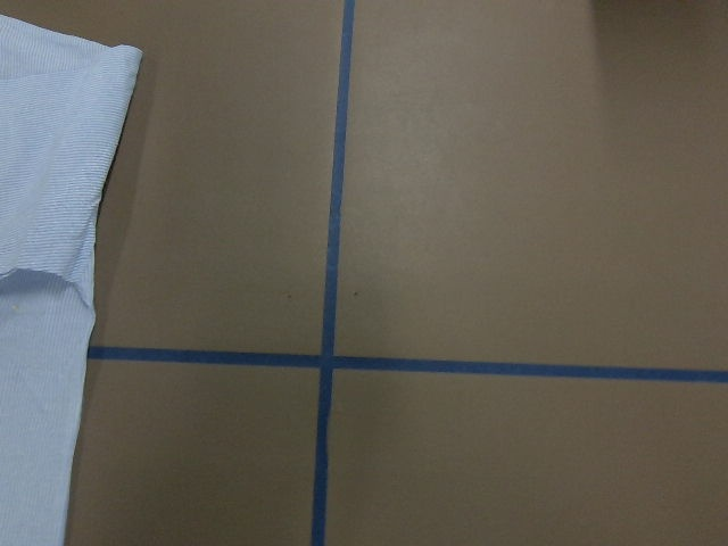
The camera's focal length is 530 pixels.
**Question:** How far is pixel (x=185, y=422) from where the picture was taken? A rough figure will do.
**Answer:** About 0.40 m.

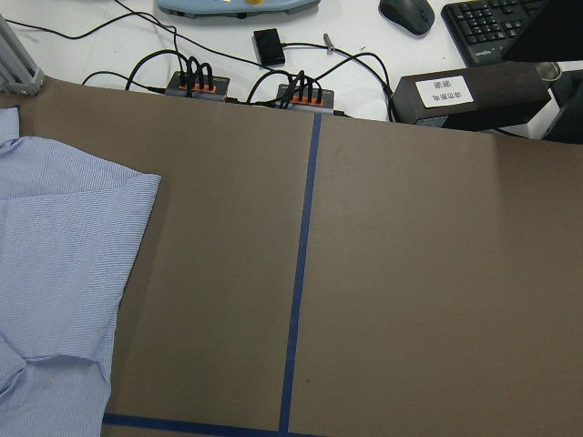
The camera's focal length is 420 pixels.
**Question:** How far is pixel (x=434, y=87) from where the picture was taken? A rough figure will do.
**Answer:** About 0.65 m.

